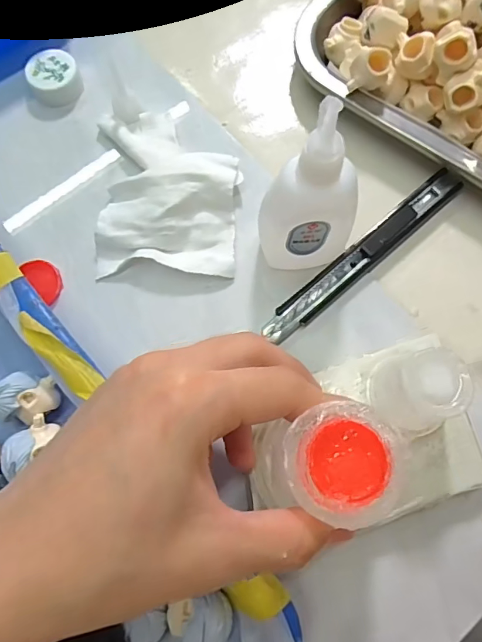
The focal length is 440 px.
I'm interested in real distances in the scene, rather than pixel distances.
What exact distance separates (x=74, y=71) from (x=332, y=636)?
317 mm

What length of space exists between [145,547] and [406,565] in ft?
0.44

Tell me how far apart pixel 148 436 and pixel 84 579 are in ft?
0.12

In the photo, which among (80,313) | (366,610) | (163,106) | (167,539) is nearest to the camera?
(167,539)

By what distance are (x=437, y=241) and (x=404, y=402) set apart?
0.09m

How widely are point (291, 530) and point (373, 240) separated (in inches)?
5.88

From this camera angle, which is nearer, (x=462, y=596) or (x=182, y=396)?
(x=182, y=396)

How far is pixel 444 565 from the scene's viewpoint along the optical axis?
19.5 cm

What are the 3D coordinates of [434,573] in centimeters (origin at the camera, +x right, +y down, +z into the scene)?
(8.5, 11.2, 19.4)

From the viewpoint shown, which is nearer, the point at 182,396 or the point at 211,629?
the point at 182,396

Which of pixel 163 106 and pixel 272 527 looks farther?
pixel 163 106

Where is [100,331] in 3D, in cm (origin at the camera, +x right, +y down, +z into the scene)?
(-7.1, 0.5, 22.1)

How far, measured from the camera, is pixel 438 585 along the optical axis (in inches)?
7.56

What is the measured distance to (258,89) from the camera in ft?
0.87

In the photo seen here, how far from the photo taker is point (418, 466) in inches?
7.67

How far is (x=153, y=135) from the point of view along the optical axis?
9.67 inches

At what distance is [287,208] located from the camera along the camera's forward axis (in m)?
0.18

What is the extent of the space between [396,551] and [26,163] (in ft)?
0.92

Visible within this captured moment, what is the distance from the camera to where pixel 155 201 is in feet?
0.74

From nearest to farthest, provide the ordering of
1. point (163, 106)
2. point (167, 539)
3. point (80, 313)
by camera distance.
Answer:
point (167, 539) → point (80, 313) → point (163, 106)

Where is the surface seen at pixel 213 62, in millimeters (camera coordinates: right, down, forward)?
(-17, -160, 271)

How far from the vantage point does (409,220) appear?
230 mm

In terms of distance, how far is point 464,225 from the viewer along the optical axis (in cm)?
23.7
